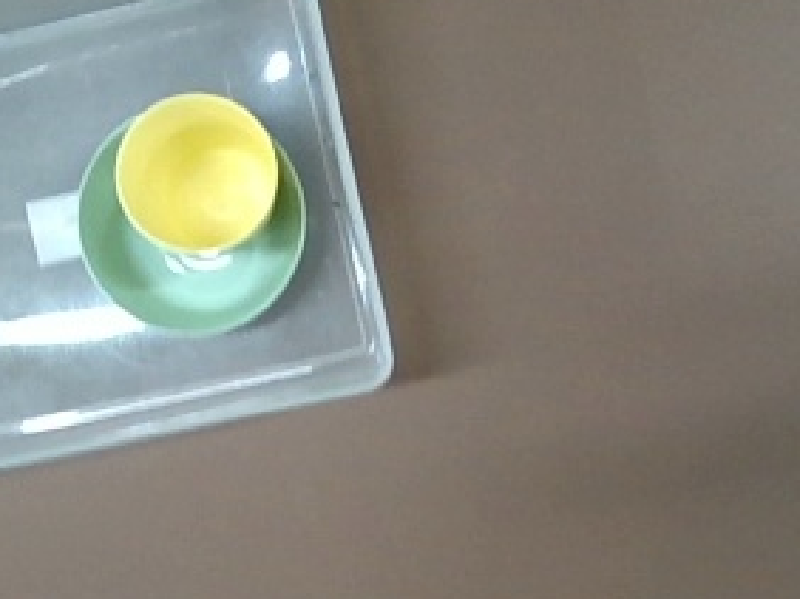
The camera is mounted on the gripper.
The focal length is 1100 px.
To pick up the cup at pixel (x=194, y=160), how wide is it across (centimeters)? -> 7.7 cm
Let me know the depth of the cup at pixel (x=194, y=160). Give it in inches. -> 21.3 in
